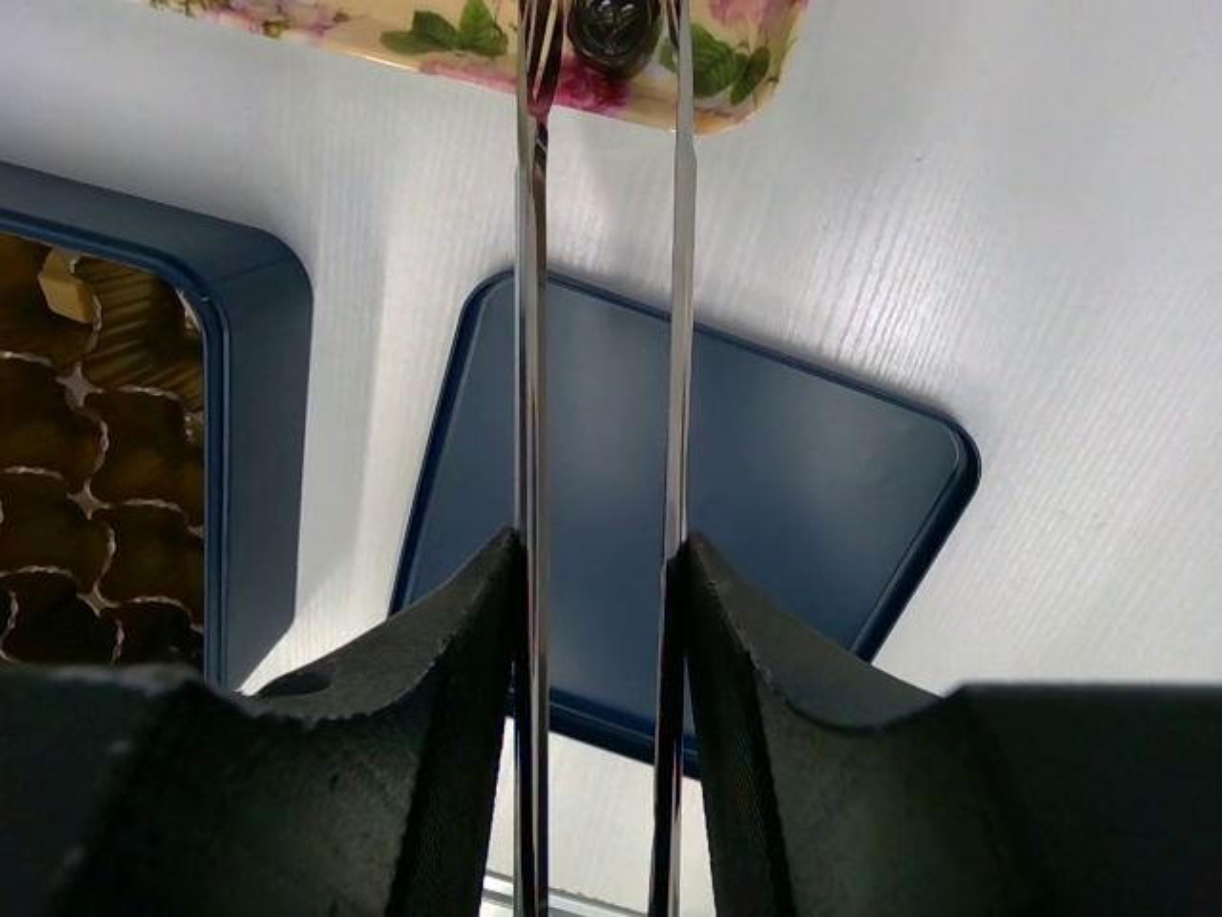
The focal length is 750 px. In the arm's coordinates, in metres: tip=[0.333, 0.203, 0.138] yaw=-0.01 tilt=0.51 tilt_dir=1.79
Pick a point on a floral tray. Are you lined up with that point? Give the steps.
Floral tray: pixel (461, 39)
Going straight down, the gripper lands at: (650, 384)
Offset right in the image ≈ -0.059 m
Offset up in the image ≈ 0.106 m
Image right, in the arm's axes = (cos(yaw), sin(yaw)) = (cos(-0.01), sin(-0.01)) = (1.000, -0.010)
Image up, in the arm's axes = (-sin(yaw), cos(yaw)) = (0.010, 1.000)
Move = offset right × image right + offset up × image up = -0.059 × (1.000, -0.010) + 0.106 × (0.010, 1.000) = (-0.058, 0.107) m
Goal = tip + move = (0.333, 0.203) + (-0.058, 0.107) = (0.275, 0.310) m
Distance to move = √((-0.058)² + 0.107²) = 0.122 m
Lined up (within 0.02 m)? 0.122 ≥ 0.02, so no
